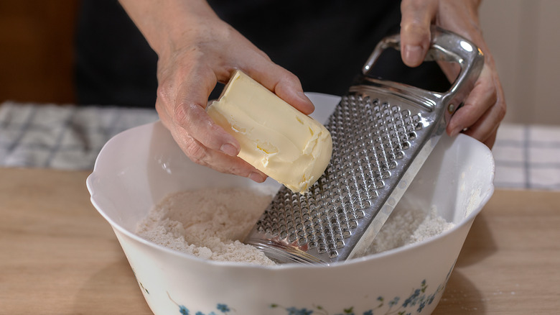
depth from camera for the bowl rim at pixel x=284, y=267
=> ~45.0 cm
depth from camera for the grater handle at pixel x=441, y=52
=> ~61.6 cm
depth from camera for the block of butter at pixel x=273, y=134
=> ~54.3 cm
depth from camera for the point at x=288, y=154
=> ~54.7 cm
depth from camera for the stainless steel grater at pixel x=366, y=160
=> ~58.5 cm
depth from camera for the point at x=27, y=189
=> ~74.9 cm
